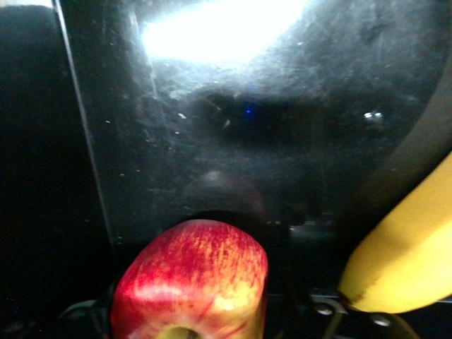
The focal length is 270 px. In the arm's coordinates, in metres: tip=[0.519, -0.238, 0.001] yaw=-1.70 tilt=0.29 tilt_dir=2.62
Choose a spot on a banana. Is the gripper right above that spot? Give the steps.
Banana: pixel (397, 272)
Spot straight below the gripper: (212, 268)
Error right in the image ≈ 0.091 m
Error up in the image ≈ 0.029 m
Image right, in the arm's axes = (cos(yaw), sin(yaw)) = (cos(-1.70), sin(-1.70)) = (-0.129, -0.992)
Image up, in the arm's axes = (-sin(yaw), cos(yaw)) = (0.992, -0.129)
Move = error right × image right + error up × image up = 0.091 × (-0.129, -0.992) + 0.029 × (0.992, -0.129) = (0.017, -0.094) m
New position = tip + move = (0.519, -0.238) + (0.017, -0.094) = (0.536, -0.332) m
Length of the move = √(0.017² + (-0.094)²) = 0.096 m
Lined up (within 0.02 m)? 0.096 ≥ 0.02, so no
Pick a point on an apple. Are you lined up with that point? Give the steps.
Apple: pixel (193, 285)
Spot straight below the gripper: (212, 268)
Error right in the image ≈ 0.003 m
Error up in the image ≈ 0.038 m (measured parallel to the ground, though from here the point appears below the landing spot)
Image right, in the arm's axes = (cos(yaw), sin(yaw)) = (cos(-1.70), sin(-1.70)) = (-0.129, -0.992)
Image up, in the arm's axes = (-sin(yaw), cos(yaw)) = (0.992, -0.129)
Move = error right × image right + error up × image up = 0.003 × (-0.129, -0.992) + 0.038 × (0.992, -0.129) = (0.037, -0.008) m
New position = tip + move = (0.519, -0.238) + (0.037, -0.008) = (0.556, -0.246) m
Length of the move = √(0.037² + (-0.008)²) = 0.038 m
Lined up (within 0.02 m)? 0.038 ≥ 0.02, so no
